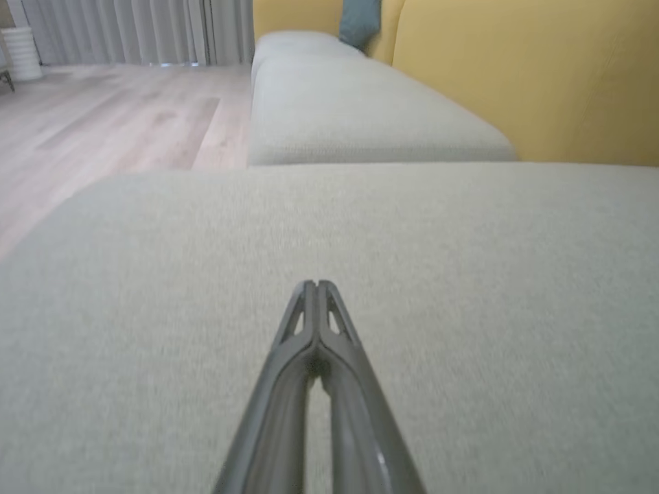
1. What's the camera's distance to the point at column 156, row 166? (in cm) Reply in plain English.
Depth: 132.3 cm.
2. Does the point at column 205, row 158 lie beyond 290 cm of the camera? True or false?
False
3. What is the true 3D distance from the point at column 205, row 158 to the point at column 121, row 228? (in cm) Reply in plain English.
~118.2 cm
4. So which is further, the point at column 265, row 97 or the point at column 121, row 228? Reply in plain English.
The point at column 265, row 97 lies farther out.
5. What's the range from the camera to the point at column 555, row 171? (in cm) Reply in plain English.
Somewhere near 48.1 cm.
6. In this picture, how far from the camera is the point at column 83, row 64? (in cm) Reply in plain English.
It's roughly 312.5 cm from the lens.
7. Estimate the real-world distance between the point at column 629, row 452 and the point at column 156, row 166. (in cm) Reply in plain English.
I get 149.7 cm.
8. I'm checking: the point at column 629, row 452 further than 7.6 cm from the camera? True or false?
True
